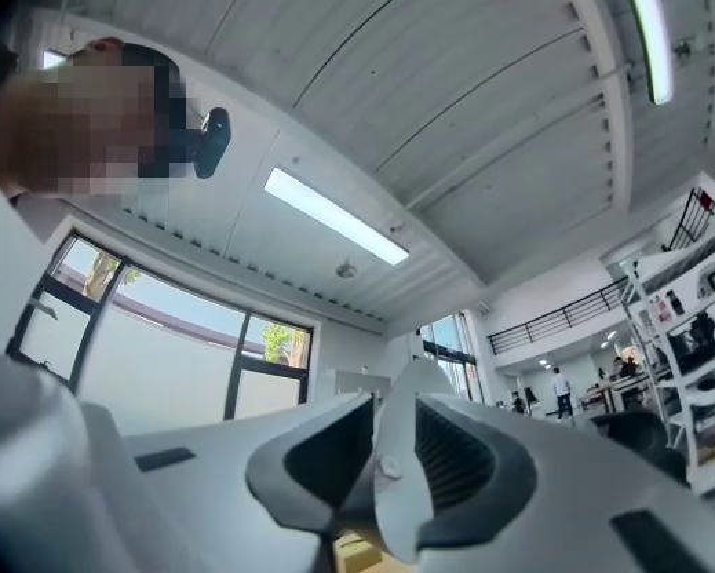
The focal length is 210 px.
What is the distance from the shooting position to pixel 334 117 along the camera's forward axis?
1.14 meters

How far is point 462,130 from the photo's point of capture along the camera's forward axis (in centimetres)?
109.4

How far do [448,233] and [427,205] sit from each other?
0.41m

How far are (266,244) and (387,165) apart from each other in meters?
1.43

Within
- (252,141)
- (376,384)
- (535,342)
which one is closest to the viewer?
(252,141)

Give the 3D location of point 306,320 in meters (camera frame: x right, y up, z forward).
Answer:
(-0.712, -0.464, 2.872)

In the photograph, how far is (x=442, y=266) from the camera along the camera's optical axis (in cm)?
228.6

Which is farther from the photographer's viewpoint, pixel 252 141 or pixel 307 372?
pixel 307 372

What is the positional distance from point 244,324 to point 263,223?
4.408 feet

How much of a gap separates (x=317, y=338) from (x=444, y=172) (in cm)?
245.7

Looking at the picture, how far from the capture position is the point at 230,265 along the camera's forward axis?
7.667 ft

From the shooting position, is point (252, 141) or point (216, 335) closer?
point (252, 141)

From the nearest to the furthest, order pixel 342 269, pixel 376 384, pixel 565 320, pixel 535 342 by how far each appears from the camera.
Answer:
pixel 342 269 → pixel 376 384 → pixel 565 320 → pixel 535 342

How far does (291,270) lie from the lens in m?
2.46

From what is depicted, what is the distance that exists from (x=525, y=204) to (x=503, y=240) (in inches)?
18.68

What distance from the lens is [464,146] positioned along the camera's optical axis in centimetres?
118.3

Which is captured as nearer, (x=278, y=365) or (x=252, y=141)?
(x=252, y=141)

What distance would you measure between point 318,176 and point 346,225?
1.517ft

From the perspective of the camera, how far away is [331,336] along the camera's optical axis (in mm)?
2929

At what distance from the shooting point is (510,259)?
2.07 metres

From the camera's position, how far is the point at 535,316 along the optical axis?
10.859 feet

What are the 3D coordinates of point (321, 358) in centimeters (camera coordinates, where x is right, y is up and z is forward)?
(-48.8, -95.0, 267.8)

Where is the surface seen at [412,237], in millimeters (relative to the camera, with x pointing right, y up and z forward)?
(531, 484, 1954)
